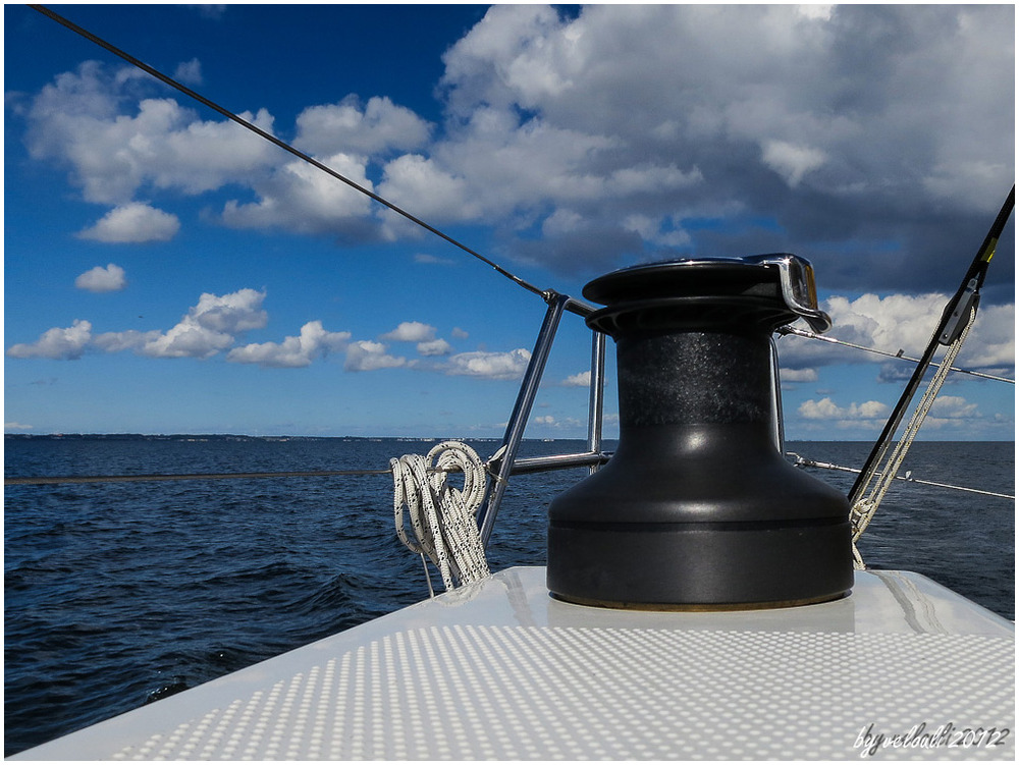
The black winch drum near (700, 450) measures 13.5 cm across.
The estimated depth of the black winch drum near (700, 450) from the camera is 61.8 cm.
